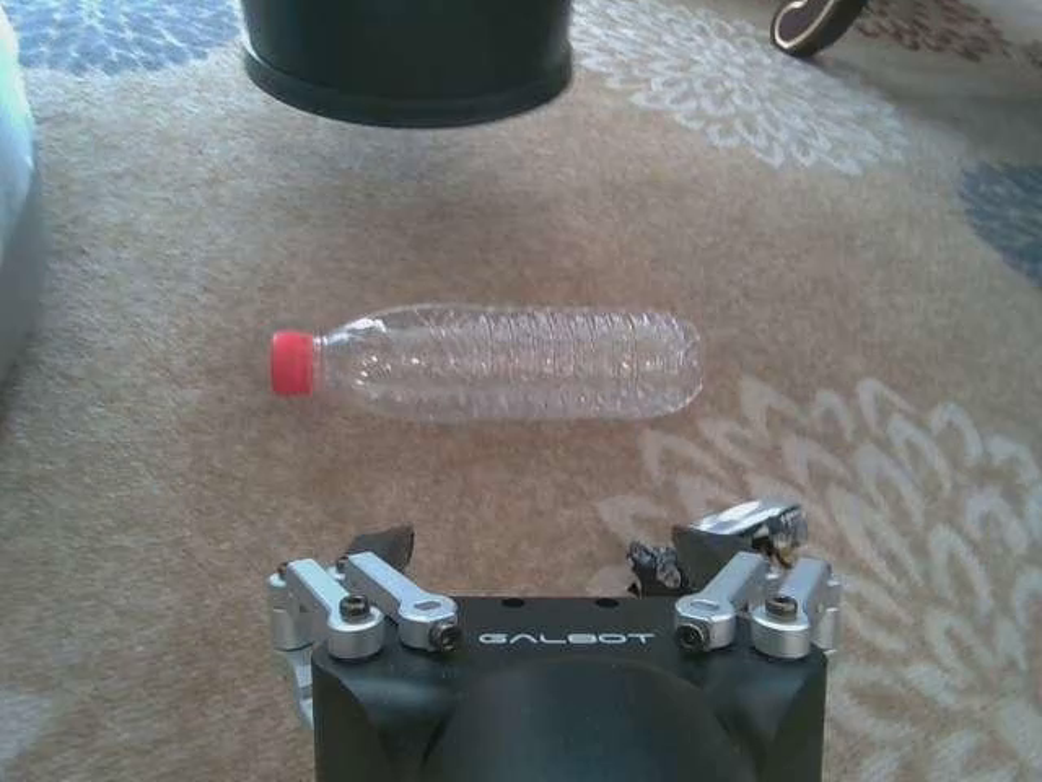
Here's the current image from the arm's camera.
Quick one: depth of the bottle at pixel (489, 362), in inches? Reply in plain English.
Measured from the camera, the bottle at pixel (489, 362) is 12.8 in away.
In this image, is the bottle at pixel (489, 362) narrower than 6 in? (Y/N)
Y
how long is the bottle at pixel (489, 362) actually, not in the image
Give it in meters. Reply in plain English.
Physically, the bottle at pixel (489, 362) is about 0.224 m in length.
